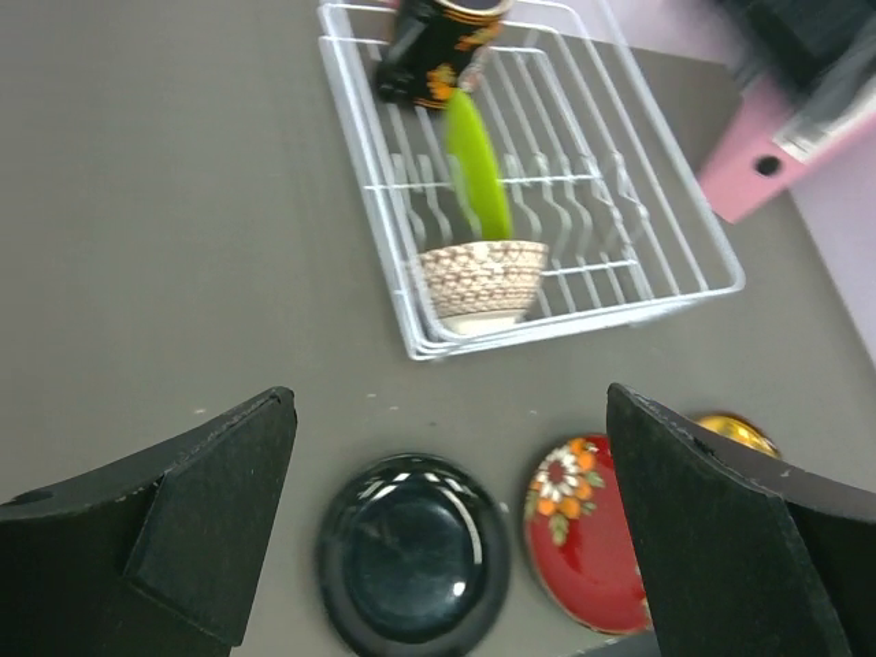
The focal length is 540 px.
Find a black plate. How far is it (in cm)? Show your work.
Position in the image: (412, 546)
Edges: (316, 555), (508, 555)
Apparent size = 508 - 316 = 192 px
Physical size ≈ 14.4 cm
Depth = focal length * physical size / apparent size = 540 * 14.4 / 192 = 40.5 cm
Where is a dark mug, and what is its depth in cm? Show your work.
Position in the image: (433, 55)
Edges: (394, 31), (480, 61)
Apparent size = sqrt((480 - 394)^2 + (61 - 31)^2) = 91 px
Physical size ≈ 8.8 cm
Depth = focal length * physical size / apparent size = 540 * 8.8 / 91 = 52.2 cm
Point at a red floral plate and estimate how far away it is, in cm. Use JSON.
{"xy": [576, 533], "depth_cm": 44.7}
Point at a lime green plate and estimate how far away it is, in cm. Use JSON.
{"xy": [475, 177], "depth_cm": 42.4}
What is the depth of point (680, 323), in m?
0.59
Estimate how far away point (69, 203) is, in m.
0.42
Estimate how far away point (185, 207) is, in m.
0.45
